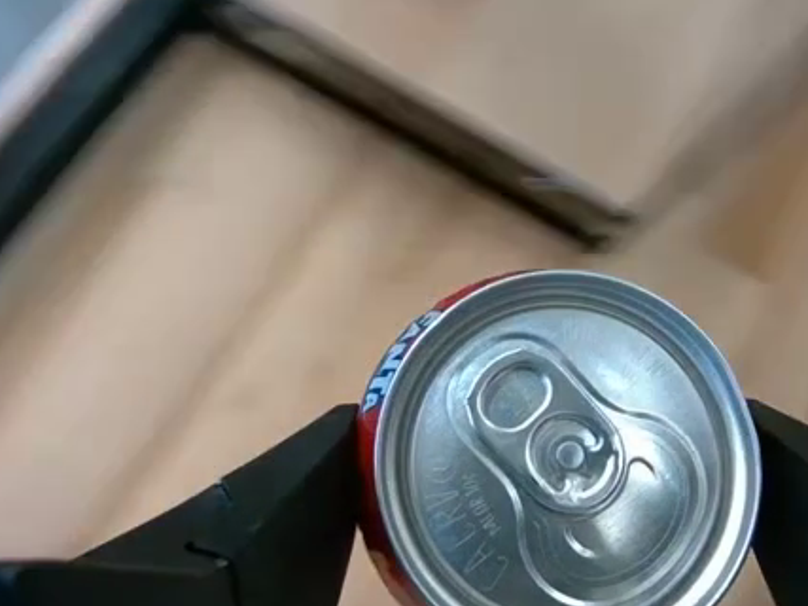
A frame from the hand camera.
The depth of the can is 8.1 centimetres.
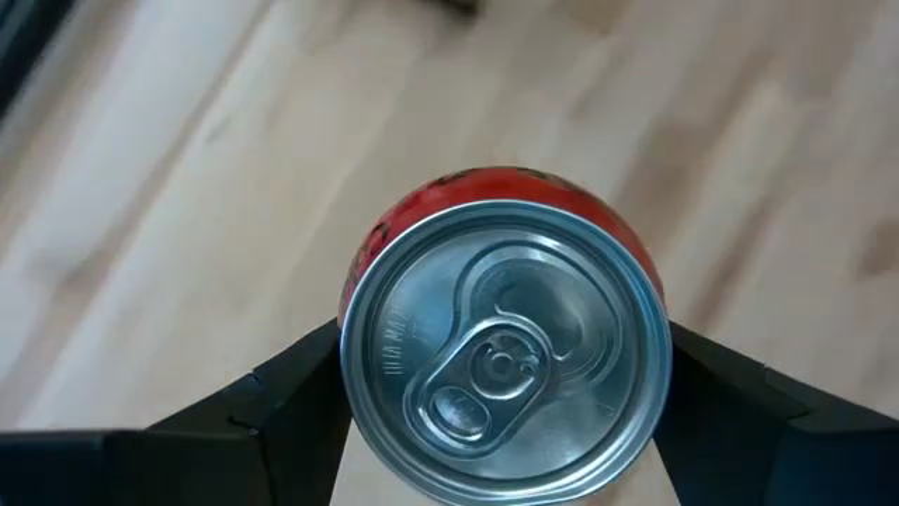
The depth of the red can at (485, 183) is 7.7 centimetres.
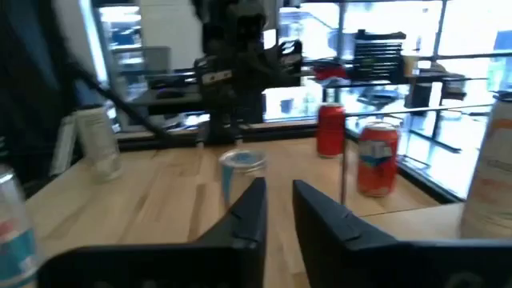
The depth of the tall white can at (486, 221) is 25.6 centimetres.
